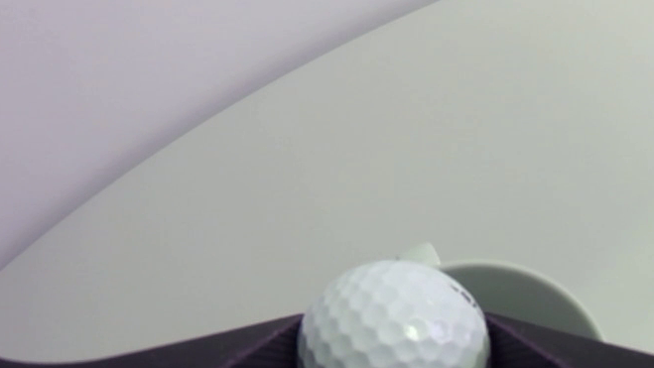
(1) Seen from the camera, which is farther off, the spot at pixel column 419, row 344 or the spot at pixel column 560, row 361?
Solution: the spot at pixel column 419, row 344
(2) Depth-wise, the spot at pixel column 396, row 272 or the spot at pixel column 183, row 237: which comes first?
Solution: the spot at pixel column 396, row 272
(3) ok so the spot at pixel column 117, row 159 and the spot at pixel column 91, row 321, which one is further away from the camera in this shot
Solution: the spot at pixel column 117, row 159
(4) Is the spot at pixel column 592, row 256 more distant from the camera than 0.15m? Yes or no?
Solution: yes
(5) What is the distance between the spot at pixel column 117, row 159 and the spot at pixel column 560, row 361, measured point to point? [m] A rough figure will do.
Solution: 0.46m
(6) The spot at pixel column 396, row 272 is how far from the spot at pixel column 91, row 321? [m] A rough figure will do.
Solution: 0.30m
